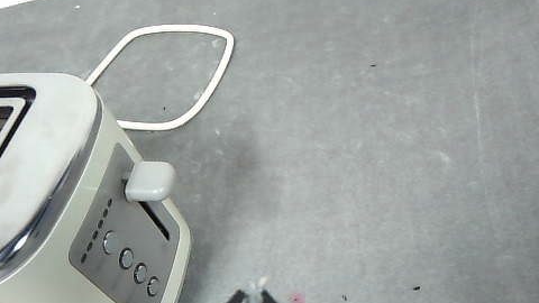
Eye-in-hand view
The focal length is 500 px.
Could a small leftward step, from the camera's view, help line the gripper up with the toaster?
yes

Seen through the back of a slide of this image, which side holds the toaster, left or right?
right

